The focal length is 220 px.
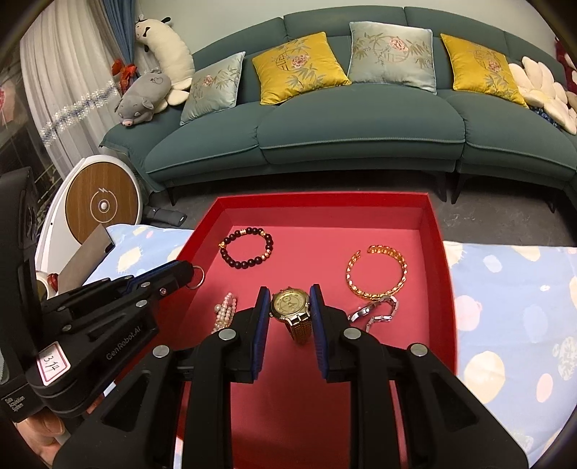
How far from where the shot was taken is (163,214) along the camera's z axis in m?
1.098

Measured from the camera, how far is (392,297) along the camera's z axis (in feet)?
0.528

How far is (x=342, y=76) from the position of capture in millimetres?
793

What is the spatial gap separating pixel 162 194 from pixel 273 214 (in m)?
1.410

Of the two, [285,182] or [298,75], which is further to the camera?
[285,182]

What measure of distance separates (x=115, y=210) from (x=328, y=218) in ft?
3.679

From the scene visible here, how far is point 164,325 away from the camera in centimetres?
18.0

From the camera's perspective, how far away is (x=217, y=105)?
97.4 centimetres

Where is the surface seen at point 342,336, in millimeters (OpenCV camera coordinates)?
(20, 39, 76)

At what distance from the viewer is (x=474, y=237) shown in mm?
577

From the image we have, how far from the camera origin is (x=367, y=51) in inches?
27.54

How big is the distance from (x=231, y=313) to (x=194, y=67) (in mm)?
1711

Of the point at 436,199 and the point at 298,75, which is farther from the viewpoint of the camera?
the point at 298,75

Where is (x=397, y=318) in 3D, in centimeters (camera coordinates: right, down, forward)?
(8.9, 7.0, 15.8)

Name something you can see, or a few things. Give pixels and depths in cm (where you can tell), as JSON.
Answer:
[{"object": "pale blue patterned cloth", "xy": [512, 307]}, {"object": "brown card", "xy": [85, 257]}, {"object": "gold chain bangle", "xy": [377, 272]}, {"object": "silver watch", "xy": [377, 312], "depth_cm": 16.7}, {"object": "pearl strand", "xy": [225, 312]}, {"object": "dark bead bracelet", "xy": [247, 248]}]

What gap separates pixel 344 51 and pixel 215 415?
125.5 centimetres

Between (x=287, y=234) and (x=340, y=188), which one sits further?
(x=340, y=188)

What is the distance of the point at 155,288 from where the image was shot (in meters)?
0.121
